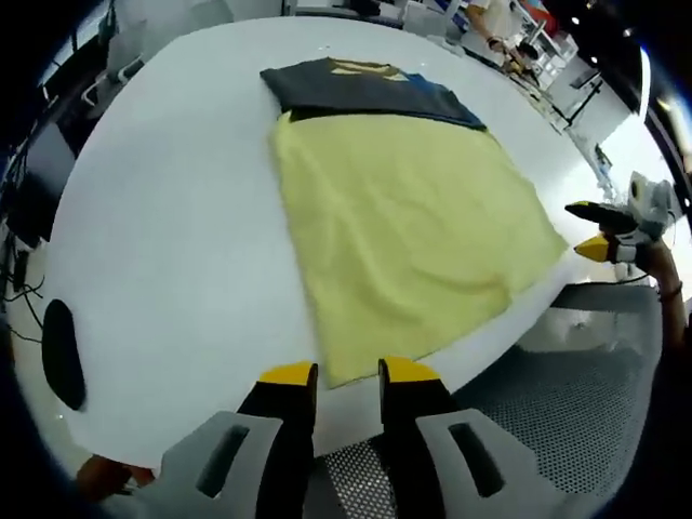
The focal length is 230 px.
When the spot at pixel (301, 85) and the spot at pixel (449, 258) are compared by camera distance, the farther is the spot at pixel (301, 85).
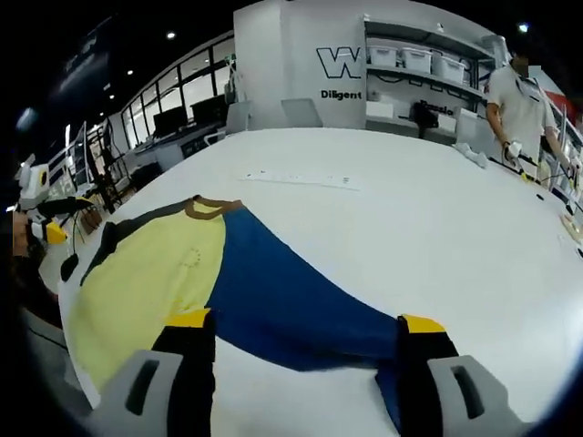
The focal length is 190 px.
When the spot at pixel (199, 322) and the spot at pixel (415, 304) are compared by camera distance, the farther is the spot at pixel (415, 304).
